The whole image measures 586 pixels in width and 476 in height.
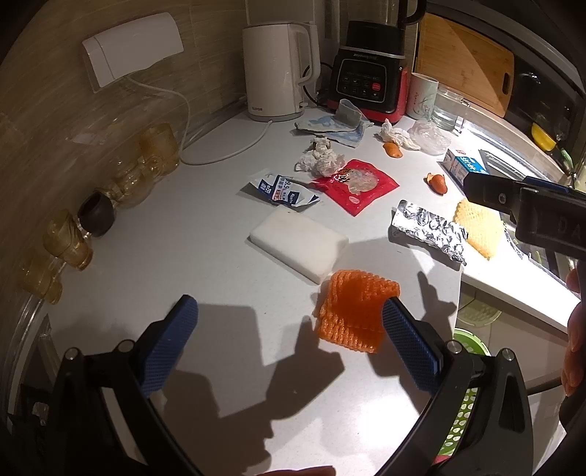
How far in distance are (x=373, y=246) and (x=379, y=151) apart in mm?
241

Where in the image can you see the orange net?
(352,311)

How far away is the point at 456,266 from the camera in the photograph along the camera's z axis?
0.784 ft

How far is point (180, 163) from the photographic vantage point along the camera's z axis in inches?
16.31

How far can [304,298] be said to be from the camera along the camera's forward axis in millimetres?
232

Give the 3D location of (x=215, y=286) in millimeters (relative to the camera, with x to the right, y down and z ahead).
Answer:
(-84, 54, 245)

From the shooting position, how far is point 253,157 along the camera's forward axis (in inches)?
15.74

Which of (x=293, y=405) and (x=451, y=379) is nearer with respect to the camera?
(x=451, y=379)

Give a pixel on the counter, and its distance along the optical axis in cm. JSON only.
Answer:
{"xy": [220, 366], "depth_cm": 19.0}

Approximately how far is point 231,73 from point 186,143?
0.243 meters

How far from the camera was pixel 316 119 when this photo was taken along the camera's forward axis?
0.474 metres

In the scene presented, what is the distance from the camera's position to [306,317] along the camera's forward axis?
0.219m

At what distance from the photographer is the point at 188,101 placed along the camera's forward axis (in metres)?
0.410

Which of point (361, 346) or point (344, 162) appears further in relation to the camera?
point (344, 162)

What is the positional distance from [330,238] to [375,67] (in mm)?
439

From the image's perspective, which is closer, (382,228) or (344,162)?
(382,228)

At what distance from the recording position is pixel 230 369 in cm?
18.8

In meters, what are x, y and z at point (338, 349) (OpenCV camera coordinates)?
(0.048, 0.107, 0.197)
